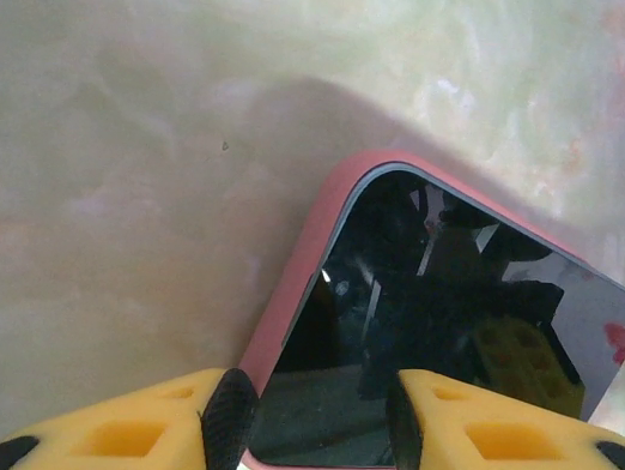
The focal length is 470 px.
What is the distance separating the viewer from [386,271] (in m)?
0.106

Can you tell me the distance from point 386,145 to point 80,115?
0.241 ft

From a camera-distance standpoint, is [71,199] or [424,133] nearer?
[71,199]

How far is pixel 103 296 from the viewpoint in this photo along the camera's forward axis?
0.087 m

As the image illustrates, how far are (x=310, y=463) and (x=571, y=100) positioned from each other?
0.157m

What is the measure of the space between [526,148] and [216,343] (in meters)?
0.124

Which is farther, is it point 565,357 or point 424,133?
point 565,357

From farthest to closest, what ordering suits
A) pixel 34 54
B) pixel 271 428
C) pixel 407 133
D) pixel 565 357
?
pixel 565 357, pixel 407 133, pixel 271 428, pixel 34 54

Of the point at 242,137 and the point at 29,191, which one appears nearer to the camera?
the point at 29,191

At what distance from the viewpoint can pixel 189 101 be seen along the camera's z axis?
0.092 metres

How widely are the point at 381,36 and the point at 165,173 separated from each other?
0.216 feet

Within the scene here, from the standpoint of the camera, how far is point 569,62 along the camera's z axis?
17.2 cm

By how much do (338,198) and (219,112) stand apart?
30mm

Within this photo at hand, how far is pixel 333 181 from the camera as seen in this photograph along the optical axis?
0.353ft

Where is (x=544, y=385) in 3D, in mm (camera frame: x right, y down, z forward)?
(76, 49, 155)

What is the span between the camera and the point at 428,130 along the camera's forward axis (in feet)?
0.433

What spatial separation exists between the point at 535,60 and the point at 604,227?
0.087m

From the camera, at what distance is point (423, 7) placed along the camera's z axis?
0.411 feet

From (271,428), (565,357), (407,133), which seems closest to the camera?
(271,428)

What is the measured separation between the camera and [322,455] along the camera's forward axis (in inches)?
4.28

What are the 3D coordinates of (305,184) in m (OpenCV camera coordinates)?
(-0.002, -0.012, 0.110)

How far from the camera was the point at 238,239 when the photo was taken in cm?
10.2

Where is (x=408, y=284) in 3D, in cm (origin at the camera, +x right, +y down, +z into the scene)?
(2.2, 1.1, 11.1)
